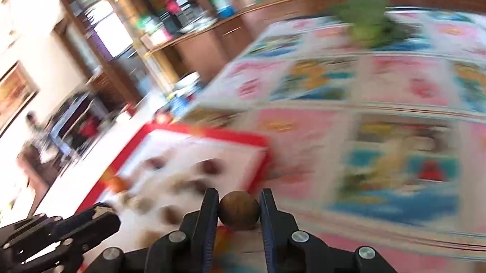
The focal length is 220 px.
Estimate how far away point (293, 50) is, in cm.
43.6
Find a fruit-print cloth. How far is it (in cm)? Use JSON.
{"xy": [402, 153], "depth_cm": 17.1}
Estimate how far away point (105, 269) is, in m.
0.055
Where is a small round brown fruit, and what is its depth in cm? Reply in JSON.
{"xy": [239, 210], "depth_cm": 10.8}
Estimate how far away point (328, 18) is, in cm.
49.1
